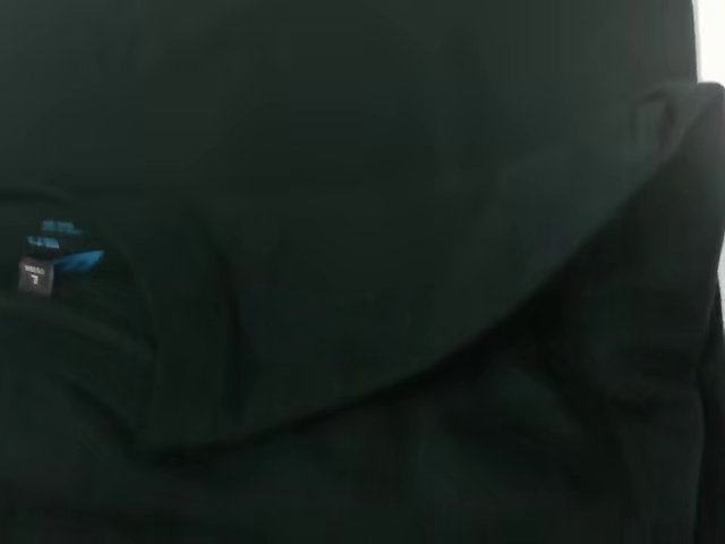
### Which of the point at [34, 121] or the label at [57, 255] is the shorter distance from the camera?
label at [57, 255]

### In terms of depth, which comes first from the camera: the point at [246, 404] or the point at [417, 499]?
point at [417, 499]

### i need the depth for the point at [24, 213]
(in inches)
12.9

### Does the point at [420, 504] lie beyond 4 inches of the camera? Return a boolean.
true

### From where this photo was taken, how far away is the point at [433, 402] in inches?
9.0

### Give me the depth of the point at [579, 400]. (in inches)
8.5

